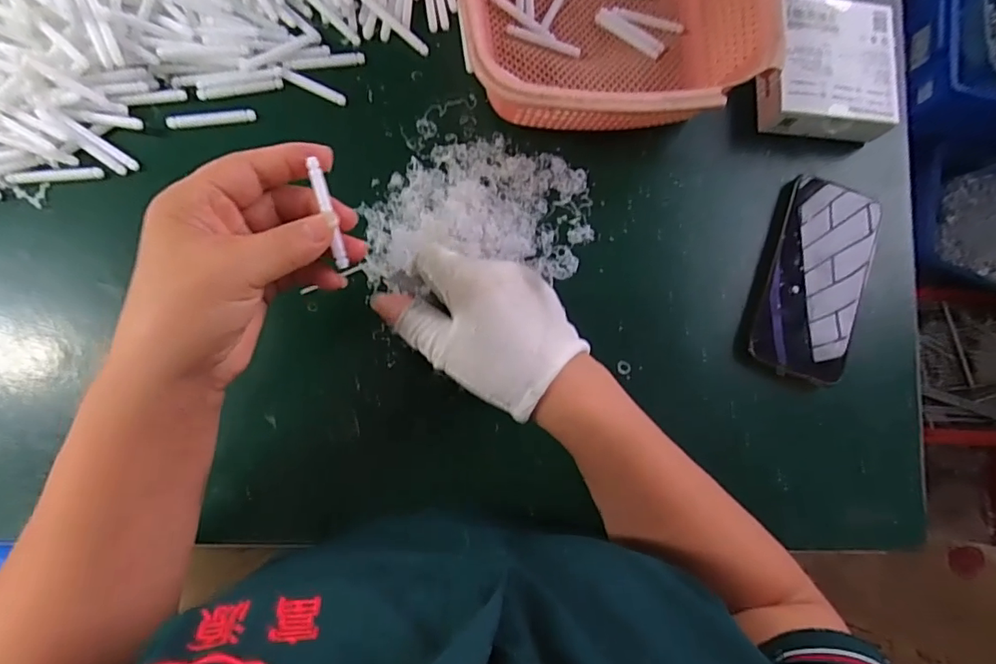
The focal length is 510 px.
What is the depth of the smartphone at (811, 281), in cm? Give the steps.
Edge pixels: (836, 183), (783, 375)
Physical size parallel to the image plane ≈ 15.6 cm
Size in the image = √((836 − 783)² + (375 − 183)²) = 199 px
Distance = focal length × physical size ÷ size in the image = 510 × 15.6 ÷ 199 = 40.0 cm
